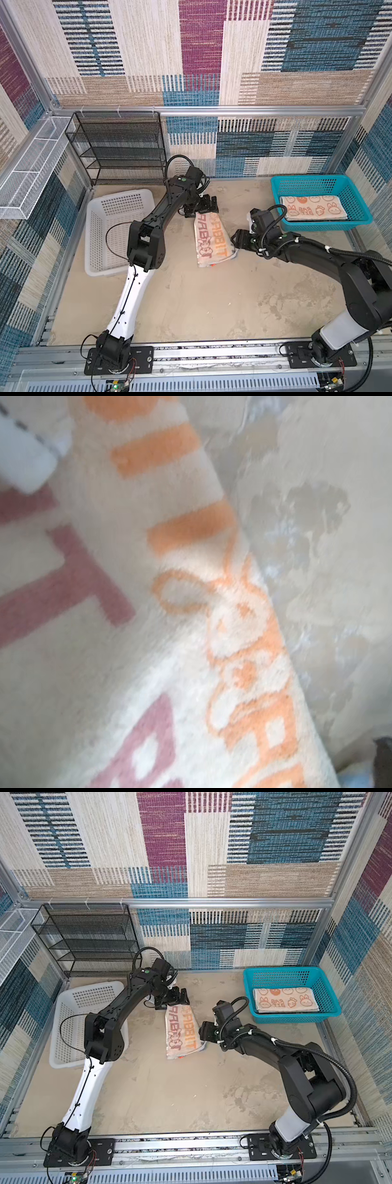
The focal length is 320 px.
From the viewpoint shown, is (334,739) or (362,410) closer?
(362,410)

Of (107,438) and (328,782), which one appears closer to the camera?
(107,438)

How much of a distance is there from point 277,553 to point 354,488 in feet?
0.179

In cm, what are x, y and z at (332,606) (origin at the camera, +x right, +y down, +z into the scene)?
(7.5, 0.7, 16.7)

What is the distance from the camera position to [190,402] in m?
0.116

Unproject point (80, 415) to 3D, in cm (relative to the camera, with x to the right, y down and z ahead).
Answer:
(-3.8, -5.5, 10.6)

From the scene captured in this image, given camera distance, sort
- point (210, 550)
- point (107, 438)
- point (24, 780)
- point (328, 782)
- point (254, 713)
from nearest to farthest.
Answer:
point (24, 780)
point (107, 438)
point (210, 550)
point (254, 713)
point (328, 782)

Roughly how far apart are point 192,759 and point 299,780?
0.245 feet

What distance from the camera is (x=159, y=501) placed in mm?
122

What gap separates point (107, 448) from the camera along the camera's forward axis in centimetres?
11.1

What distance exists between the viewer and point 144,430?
0.113m

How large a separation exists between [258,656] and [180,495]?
0.264 ft

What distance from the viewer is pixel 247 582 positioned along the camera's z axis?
14.3 cm

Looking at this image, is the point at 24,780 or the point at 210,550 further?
the point at 210,550

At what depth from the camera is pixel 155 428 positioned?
11.4 centimetres

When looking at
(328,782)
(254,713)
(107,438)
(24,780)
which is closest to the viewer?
(24,780)

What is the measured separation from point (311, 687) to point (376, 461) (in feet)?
0.393

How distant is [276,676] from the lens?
0.161 metres

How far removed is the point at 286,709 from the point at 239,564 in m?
0.080

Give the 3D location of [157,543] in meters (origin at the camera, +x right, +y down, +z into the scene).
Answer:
(-0.014, -0.018, 0.124)

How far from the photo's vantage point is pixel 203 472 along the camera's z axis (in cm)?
12.4

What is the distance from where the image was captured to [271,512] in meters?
0.140

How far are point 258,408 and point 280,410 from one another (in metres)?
0.011
